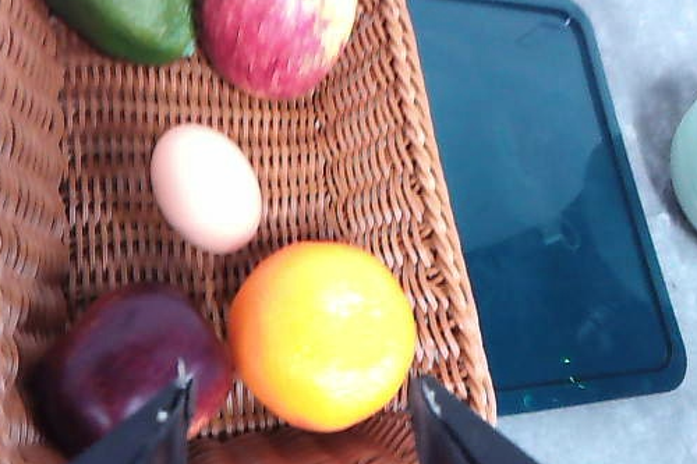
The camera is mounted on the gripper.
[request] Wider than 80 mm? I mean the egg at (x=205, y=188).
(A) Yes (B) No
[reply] (B)
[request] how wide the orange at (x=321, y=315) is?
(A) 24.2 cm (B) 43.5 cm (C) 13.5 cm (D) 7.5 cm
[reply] (D)
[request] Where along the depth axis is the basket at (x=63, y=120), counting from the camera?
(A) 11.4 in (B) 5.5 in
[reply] (A)
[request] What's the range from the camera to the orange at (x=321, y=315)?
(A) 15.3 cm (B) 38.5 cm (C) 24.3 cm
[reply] (C)
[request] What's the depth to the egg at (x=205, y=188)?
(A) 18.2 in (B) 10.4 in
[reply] (B)
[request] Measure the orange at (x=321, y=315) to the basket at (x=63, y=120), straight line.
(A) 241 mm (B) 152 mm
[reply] (B)
